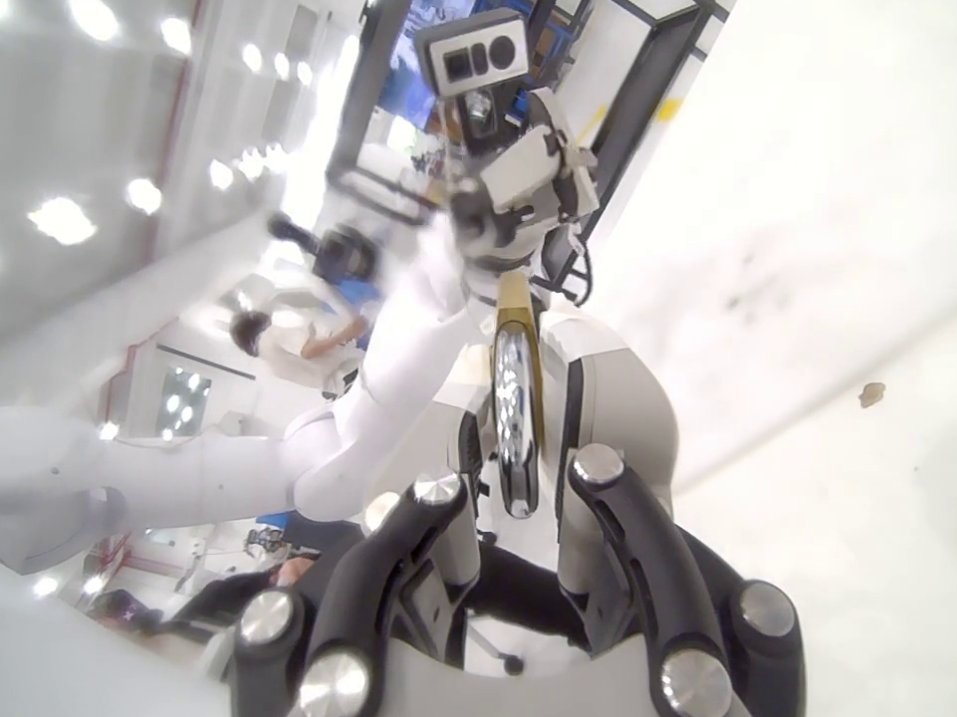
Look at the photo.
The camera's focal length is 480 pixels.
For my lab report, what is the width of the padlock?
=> I'd say 1.2 cm.
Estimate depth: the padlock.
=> About 11.8 cm from the camera.
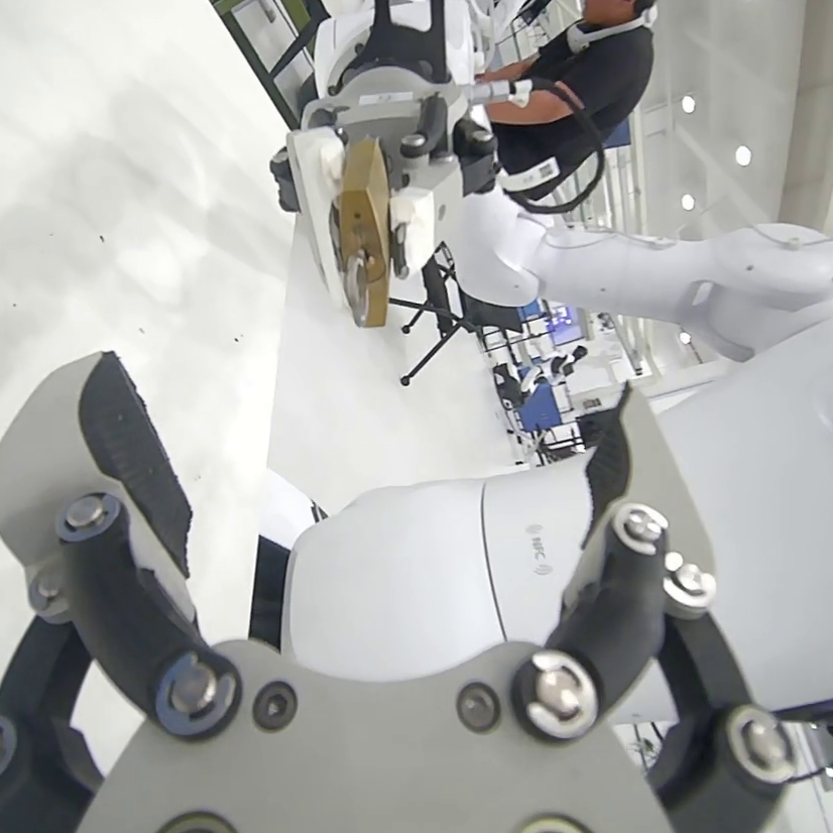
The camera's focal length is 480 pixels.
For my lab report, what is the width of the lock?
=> I'd say 1.4 cm.
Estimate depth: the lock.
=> About 13.0 cm from the camera.
